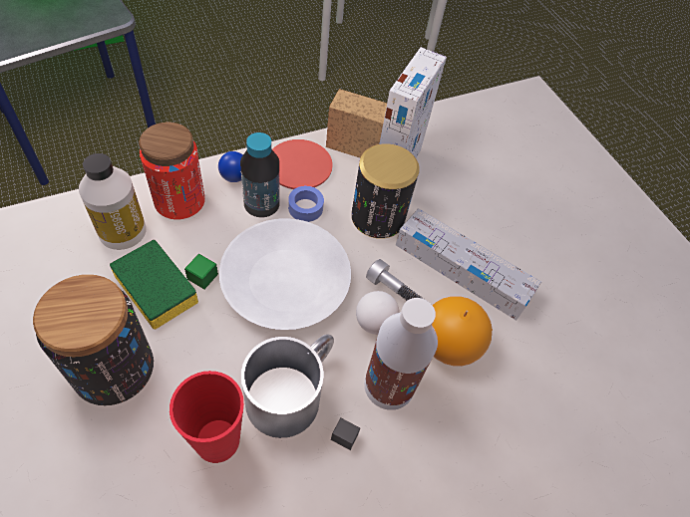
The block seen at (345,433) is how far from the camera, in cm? About 61.3 cm.
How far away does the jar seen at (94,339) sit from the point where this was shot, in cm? About 52.5 cm.
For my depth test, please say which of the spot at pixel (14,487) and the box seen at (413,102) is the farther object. The box seen at (413,102).
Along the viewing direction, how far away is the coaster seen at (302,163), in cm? About 84.4 cm.
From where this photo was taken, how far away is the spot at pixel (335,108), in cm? About 80.5 cm.
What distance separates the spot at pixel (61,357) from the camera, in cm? About 53.0 cm.
